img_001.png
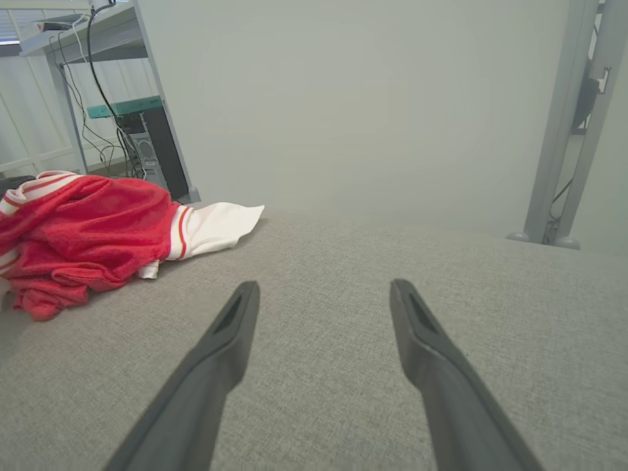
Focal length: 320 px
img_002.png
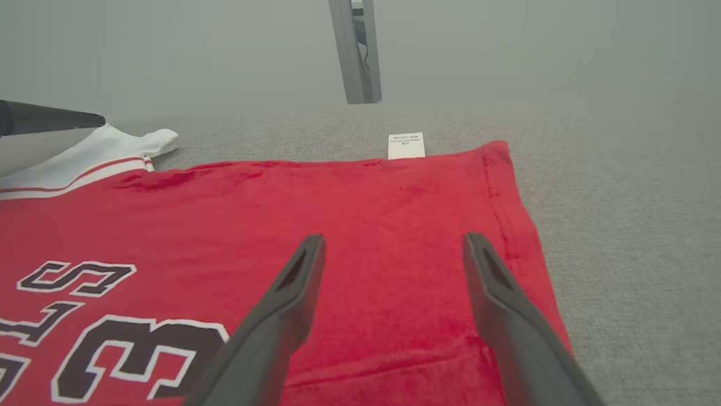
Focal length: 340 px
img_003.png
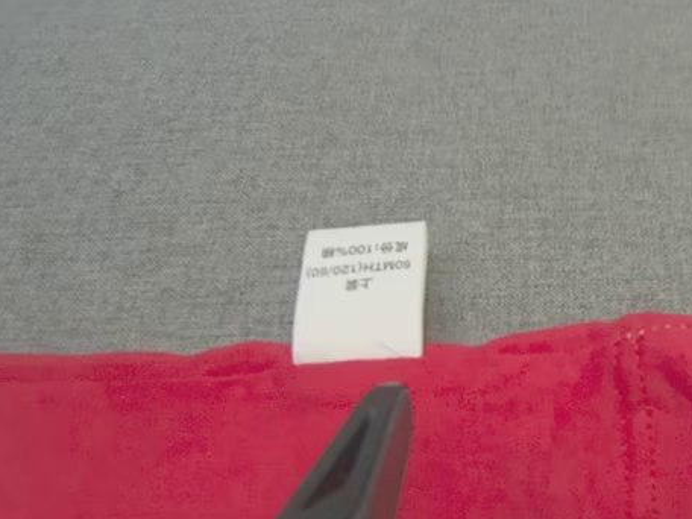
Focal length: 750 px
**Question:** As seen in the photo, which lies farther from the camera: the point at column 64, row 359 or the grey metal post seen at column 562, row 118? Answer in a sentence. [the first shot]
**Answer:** Comparing the point at column 64, row 359 with the grey metal post seen at column 562, row 118, the object at greater depth is the grey metal post seen at column 562, row 118.

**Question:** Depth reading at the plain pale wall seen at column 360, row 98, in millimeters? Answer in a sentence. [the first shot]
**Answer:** The camera is separated from the plain pale wall seen at column 360, row 98 by 639 mm.

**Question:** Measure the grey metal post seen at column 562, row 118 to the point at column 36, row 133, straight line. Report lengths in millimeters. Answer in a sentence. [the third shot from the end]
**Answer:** In the real scene, the grey metal post seen at column 562, row 118 and the point at column 36, row 133 are separated by 2928 mm, point to point.

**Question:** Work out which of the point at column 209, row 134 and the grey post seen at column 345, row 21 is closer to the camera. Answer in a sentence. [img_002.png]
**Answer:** Looking at the point at column 209, row 134 and the grey post seen at column 345, row 21, the camera sits closer to the point at column 209, row 134.

